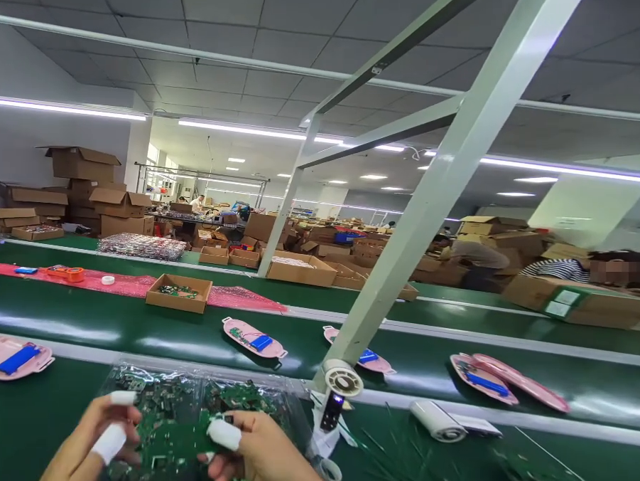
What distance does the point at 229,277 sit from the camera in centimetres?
118.3

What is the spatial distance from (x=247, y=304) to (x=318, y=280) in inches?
21.21

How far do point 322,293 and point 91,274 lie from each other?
1.20m

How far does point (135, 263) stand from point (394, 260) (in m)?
1.20

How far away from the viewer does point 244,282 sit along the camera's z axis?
118.1 centimetres

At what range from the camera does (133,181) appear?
9.510 ft

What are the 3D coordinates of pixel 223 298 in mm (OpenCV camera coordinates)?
(-347, 313, 844)

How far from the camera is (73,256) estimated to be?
778 mm

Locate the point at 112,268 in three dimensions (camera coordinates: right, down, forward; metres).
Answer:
(-1.098, 0.229, 0.936)

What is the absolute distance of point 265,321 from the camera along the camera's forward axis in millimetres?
1223

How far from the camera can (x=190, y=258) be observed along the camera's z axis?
1.22 metres

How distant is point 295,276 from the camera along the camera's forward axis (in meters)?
1.29

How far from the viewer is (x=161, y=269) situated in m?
1.10

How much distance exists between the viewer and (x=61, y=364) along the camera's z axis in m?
0.29

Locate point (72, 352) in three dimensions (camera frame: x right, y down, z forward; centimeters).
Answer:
(-49.8, 33.8, 31.5)
